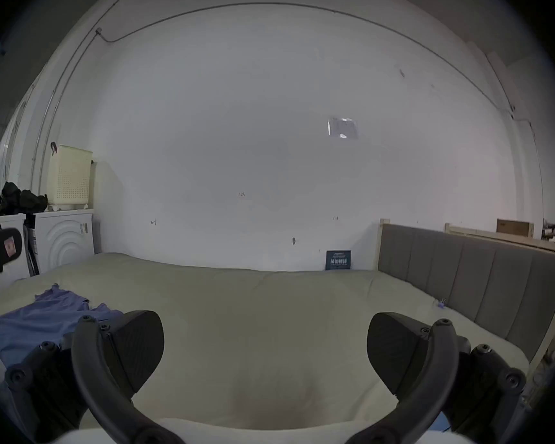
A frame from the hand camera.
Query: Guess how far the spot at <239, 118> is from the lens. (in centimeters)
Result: 107.7 centimeters
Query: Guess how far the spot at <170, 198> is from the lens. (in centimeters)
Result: 108.3 centimeters
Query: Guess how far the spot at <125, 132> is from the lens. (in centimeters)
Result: 101.7 centimeters
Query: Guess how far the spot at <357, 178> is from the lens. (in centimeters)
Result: 115.0 centimeters
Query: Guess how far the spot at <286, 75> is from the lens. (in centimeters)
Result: 106.9 centimeters
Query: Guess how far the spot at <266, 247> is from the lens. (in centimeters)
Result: 113.9 centimeters
